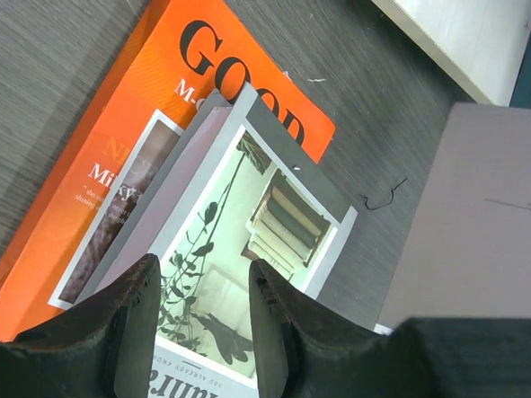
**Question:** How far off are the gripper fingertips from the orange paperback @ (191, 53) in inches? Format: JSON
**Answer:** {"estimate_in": 6}

